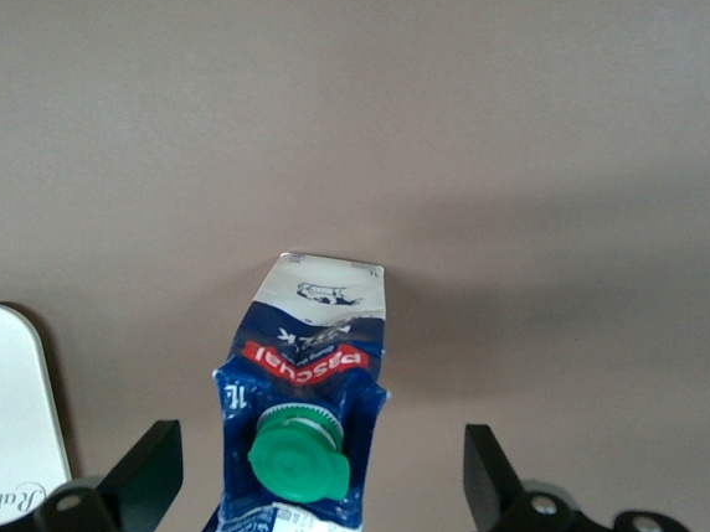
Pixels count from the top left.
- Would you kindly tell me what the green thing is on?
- The green cap is on the blue and white carton.
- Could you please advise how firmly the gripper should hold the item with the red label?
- Gently, without crushing it.
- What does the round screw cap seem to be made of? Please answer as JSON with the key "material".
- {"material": "plastic"}
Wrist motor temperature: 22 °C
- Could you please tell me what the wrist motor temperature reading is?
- The wrist motor temperature is 22 °C.
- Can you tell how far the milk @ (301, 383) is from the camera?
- approx. 18.0 cm
